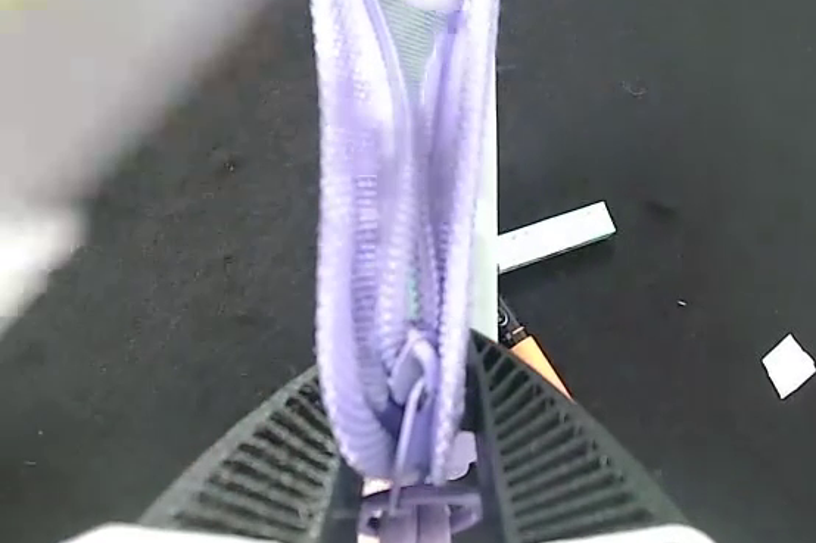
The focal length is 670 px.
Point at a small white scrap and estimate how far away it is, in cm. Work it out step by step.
Pixel: (790, 367)
Edges: (771, 350), (802, 384)
Size in pixels = √((802 - 771)² + (384 - 350)²) = 46 px
True size ≈ 2.1 cm
Distance from the camera = focal length × true size / size in pixels = 670 × 2.1 / 46 = 30.6 cm
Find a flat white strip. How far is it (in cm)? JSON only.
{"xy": [556, 234], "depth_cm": 31.0}
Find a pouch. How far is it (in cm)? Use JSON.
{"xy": [405, 171], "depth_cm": 10.7}
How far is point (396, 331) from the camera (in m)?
0.11
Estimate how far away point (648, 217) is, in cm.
32.7
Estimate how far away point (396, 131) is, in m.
0.11
